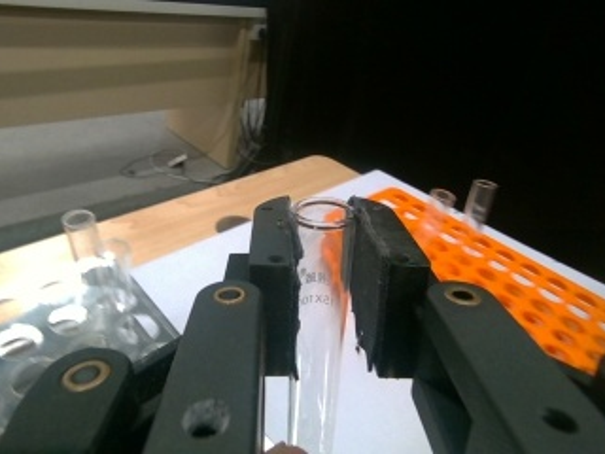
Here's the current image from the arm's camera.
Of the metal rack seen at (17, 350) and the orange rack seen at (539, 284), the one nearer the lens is the metal rack.
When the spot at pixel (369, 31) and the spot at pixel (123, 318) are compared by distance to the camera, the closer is the spot at pixel (123, 318).
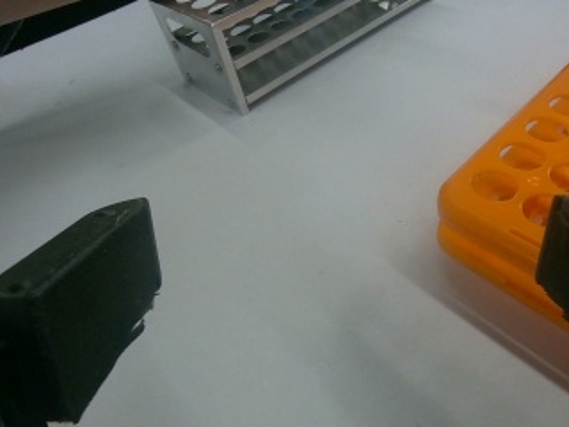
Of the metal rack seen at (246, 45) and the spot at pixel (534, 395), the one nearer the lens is the spot at pixel (534, 395).
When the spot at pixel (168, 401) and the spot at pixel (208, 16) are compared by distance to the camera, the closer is the spot at pixel (168, 401).
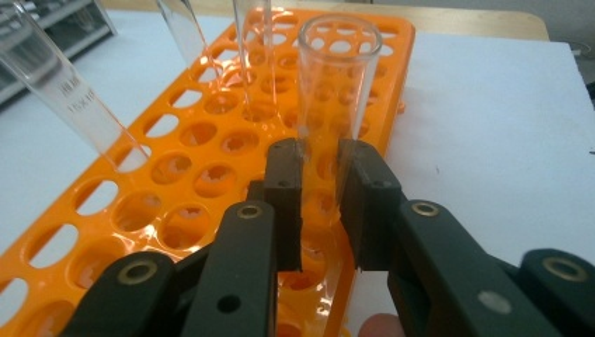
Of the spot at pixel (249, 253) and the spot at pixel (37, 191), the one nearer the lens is the spot at pixel (249, 253).
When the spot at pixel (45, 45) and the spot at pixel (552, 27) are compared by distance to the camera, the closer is the spot at pixel (45, 45).
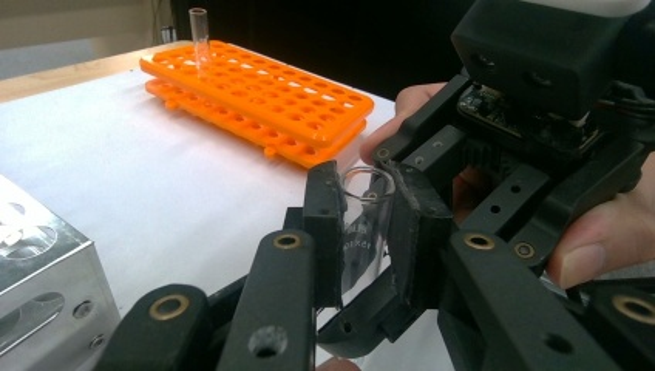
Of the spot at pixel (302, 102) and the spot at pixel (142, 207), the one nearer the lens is the spot at pixel (142, 207).
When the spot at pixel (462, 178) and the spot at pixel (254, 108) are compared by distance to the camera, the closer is the spot at pixel (462, 178).
